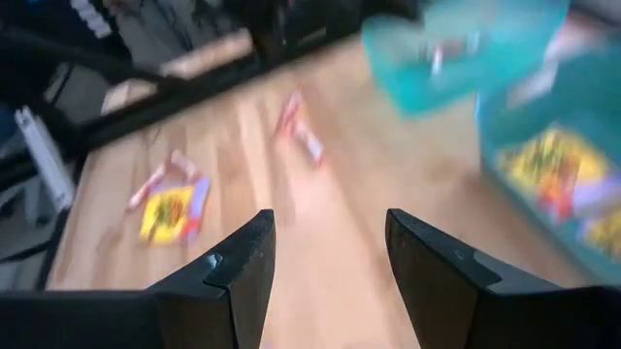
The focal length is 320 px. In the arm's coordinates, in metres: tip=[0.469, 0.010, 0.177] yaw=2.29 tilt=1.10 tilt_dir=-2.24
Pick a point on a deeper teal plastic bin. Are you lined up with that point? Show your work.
Deeper teal plastic bin: at (578, 107)
Going straight down, the gripper lands at: (400, 342)
Offset right in the image: about 0.199 m
Offset up in the image: about 0.179 m
Image right, in the arm's axes = (cos(yaw), sin(yaw)) = (cos(2.29), sin(2.29)) = (-0.659, 0.752)
Image up, in the arm's axes = (-sin(yaw), cos(yaw)) = (-0.752, -0.659)
Move = offset right * image right + offset up * image up = 0.199 * (-0.659, 0.752) + 0.179 * (-0.752, -0.659) = (-0.266, 0.032) m
New position = tip + move = (0.469, 0.010) + (-0.266, 0.032) = (0.203, 0.042) m
Distance to move = sqrt((-0.266)^2 + 0.032^2) = 0.268 m
Lined up (within 0.02 m)? 0.268 >= 0.02, so no
